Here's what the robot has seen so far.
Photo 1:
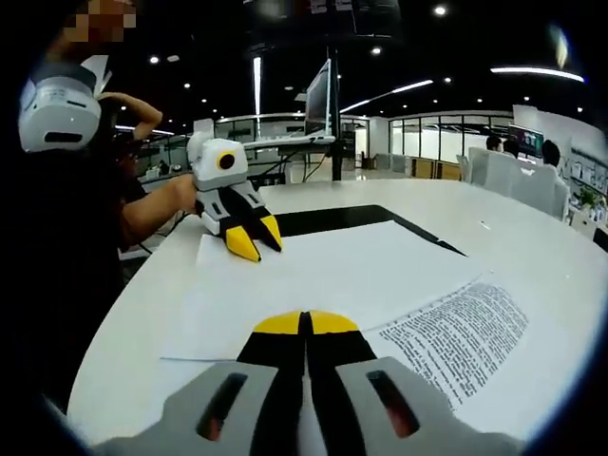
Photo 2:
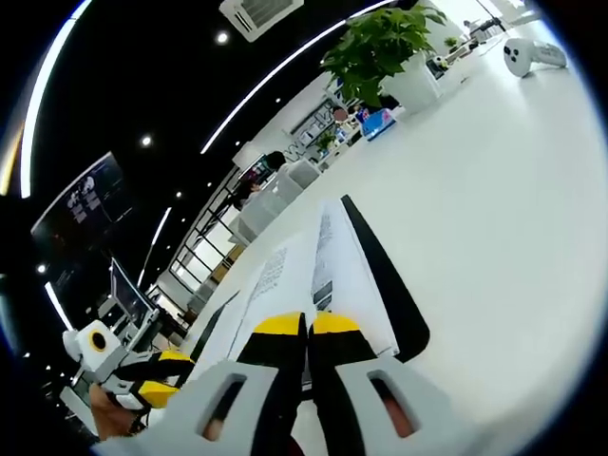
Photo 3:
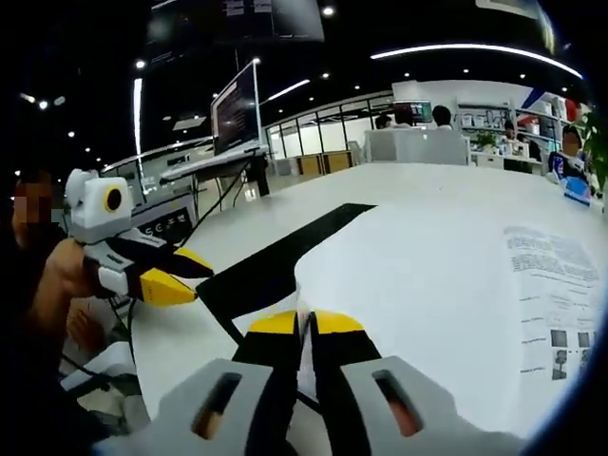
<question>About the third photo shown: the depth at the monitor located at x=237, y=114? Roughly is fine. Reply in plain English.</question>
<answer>From the lens, the monitor located at x=237, y=114 is about 48 centimeters away.</answer>
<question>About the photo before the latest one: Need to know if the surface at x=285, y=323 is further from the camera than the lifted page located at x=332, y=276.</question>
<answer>no</answer>
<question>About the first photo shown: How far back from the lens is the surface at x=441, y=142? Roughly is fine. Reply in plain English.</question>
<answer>Along the camera's viewing axis, the surface at x=441, y=142 is 449 centimeters out.</answer>
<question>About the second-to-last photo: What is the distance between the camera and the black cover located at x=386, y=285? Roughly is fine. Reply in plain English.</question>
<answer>Looking through the camera, the black cover located at x=386, y=285 is about 12 centimeters away.</answer>
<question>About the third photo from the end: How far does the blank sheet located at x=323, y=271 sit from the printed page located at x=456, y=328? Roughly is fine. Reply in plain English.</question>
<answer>From the printed page located at x=456, y=328 to the blank sheet located at x=323, y=271 it is 14 centimeters.</answer>
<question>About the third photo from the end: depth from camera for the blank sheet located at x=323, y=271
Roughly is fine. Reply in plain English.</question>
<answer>In camera coordinates, the blank sheet located at x=323, y=271 has a depth of 20 centimeters.</answer>
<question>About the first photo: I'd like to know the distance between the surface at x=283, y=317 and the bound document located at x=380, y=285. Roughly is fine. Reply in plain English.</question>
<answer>Straight-line distance, the surface at x=283, y=317 to the bound document located at x=380, y=285: 11 centimeters.</answer>
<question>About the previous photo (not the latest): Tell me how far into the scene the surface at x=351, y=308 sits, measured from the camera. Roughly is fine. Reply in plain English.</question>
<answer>The distance between the lens and the surface at x=351, y=308 is 12 centimeters.</answer>
